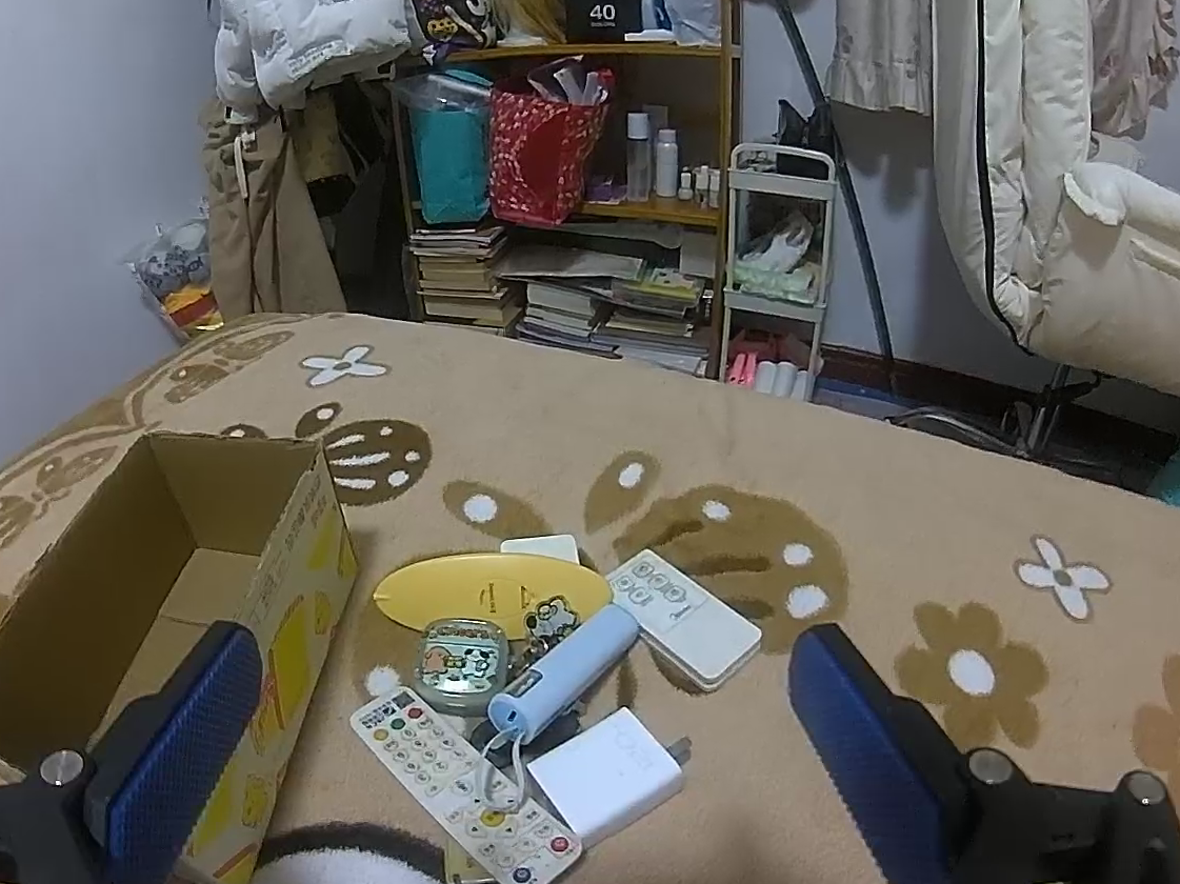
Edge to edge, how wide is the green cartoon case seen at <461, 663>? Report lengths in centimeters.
5.4 cm.
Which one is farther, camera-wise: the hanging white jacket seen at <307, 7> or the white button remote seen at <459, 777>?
The hanging white jacket.
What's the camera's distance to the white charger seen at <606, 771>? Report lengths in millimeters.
289 mm.
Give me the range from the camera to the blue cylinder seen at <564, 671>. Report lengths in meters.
0.325 m.
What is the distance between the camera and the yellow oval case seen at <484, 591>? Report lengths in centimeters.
39.1 cm.
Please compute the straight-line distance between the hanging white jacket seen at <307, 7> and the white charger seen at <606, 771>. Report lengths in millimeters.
1124 mm.
